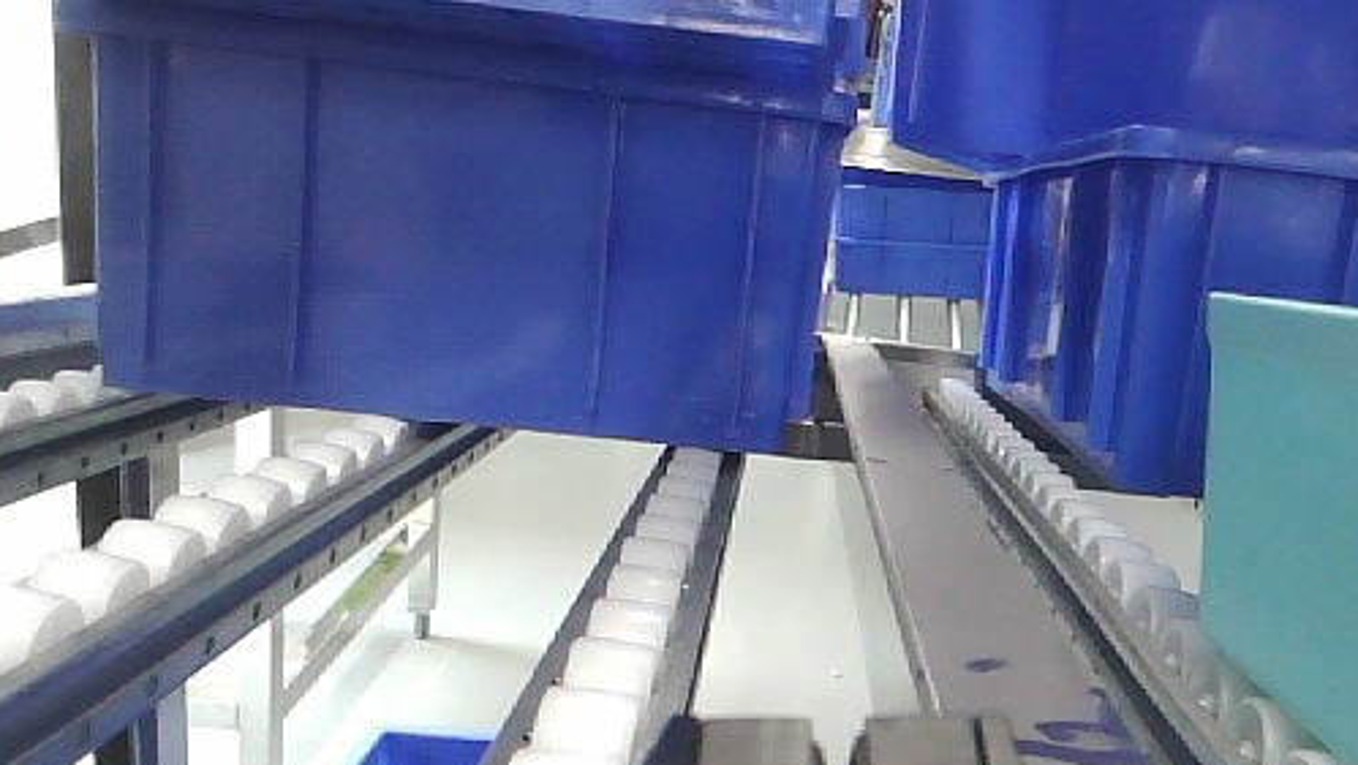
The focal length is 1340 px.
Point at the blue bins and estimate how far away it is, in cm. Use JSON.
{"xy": [464, 205], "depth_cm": 61.1}
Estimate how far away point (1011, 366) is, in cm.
93.4
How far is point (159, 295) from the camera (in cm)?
60.9
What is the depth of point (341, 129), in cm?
60.2
